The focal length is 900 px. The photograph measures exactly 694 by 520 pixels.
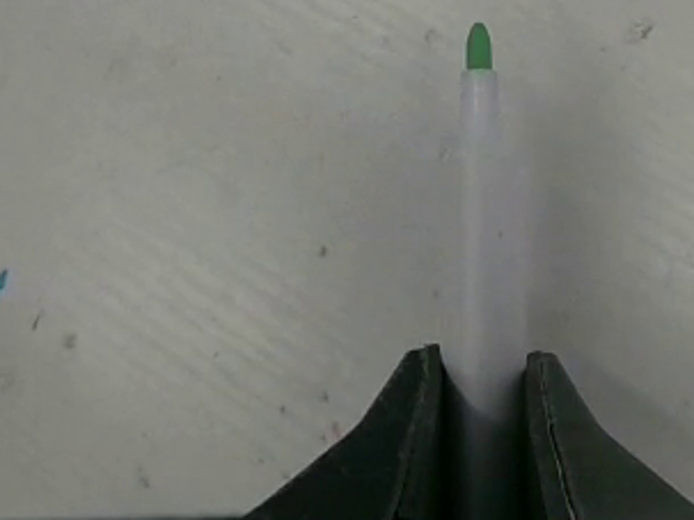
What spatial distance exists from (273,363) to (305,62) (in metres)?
0.058

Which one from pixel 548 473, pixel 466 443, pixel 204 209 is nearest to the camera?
pixel 548 473

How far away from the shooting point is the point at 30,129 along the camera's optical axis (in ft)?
0.614

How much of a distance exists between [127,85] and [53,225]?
1.23 inches

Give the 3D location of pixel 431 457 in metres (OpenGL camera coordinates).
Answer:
(0.010, -0.022, -0.101)

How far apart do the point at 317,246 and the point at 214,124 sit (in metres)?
0.031

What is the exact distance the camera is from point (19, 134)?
0.188 meters

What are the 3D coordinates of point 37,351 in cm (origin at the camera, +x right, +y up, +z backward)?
(-6.0, -1.8, -19.1)

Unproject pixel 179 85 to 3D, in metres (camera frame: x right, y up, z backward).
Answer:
(-0.031, 0.034, -0.179)

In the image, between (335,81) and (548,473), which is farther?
(335,81)

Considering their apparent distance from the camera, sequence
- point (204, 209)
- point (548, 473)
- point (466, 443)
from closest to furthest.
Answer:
point (548, 473) → point (466, 443) → point (204, 209)

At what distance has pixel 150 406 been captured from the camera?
0.186 m

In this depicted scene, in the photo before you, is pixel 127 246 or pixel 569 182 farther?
pixel 127 246

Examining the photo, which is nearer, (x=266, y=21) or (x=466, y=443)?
(x=466, y=443)

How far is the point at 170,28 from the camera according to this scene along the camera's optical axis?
178 mm

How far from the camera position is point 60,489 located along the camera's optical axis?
192 mm

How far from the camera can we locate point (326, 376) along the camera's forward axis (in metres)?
0.176

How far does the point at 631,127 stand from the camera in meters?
0.158

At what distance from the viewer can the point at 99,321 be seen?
7.36 inches

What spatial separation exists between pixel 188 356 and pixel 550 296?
0.071m

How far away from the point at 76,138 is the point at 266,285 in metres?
0.047

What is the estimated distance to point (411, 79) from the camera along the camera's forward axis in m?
0.167

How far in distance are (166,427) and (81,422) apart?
1.8 centimetres
